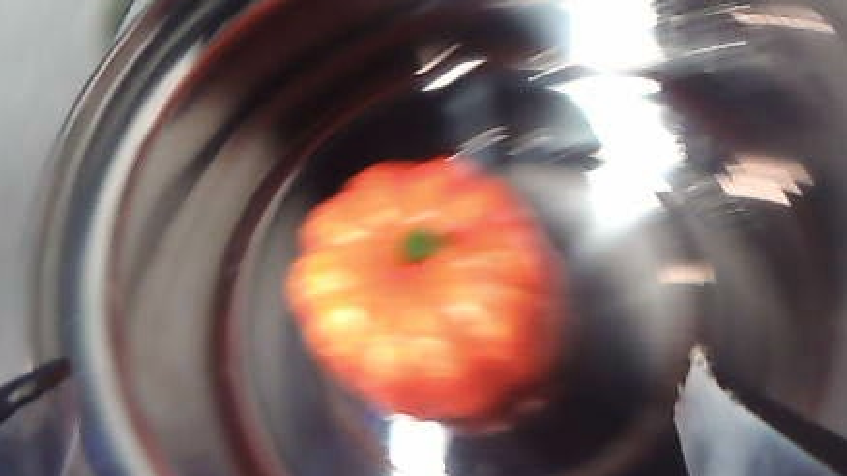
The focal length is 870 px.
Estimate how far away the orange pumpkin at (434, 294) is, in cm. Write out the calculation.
Actual span ~ 7.3 cm
Edge pixels: (323, 366), (538, 228)
Span in pixels = sqrt((538 - 323)**2 + (366 - 228)**2) = 255 px
Depth = focal length * actual span / span in pixels = 870 * 7.3 / 255 = 24.9 cm
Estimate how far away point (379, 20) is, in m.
0.299
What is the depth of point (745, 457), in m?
0.094
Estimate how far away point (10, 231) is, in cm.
43.5
